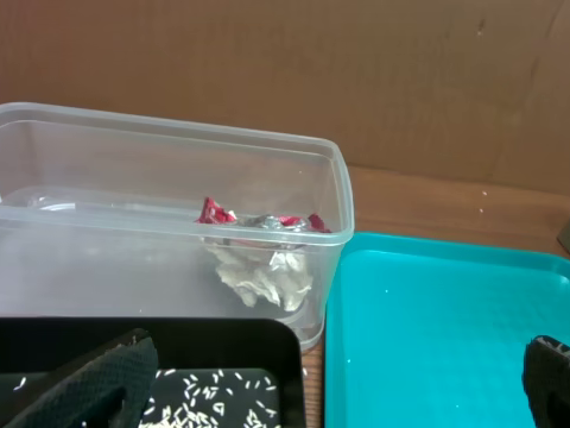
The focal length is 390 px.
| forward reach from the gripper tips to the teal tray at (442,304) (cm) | 22.2 |
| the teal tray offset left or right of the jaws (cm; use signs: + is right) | +9.6 |
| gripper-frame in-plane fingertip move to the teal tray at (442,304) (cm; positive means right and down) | +9.6, +16.6 |
